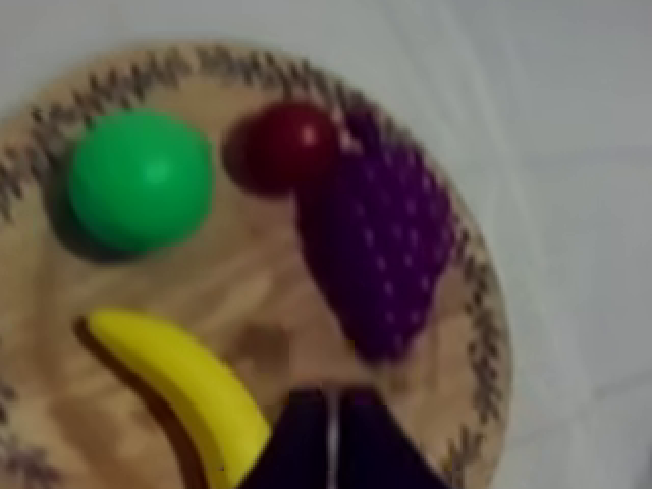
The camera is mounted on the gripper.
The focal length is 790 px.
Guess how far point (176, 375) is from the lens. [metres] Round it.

0.34 m

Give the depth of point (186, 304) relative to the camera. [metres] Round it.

0.40 m

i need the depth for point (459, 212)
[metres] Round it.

0.49 m

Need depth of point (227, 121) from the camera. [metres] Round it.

0.44 m

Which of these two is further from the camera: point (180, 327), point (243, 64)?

point (243, 64)

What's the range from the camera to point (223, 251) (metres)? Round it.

0.42 m

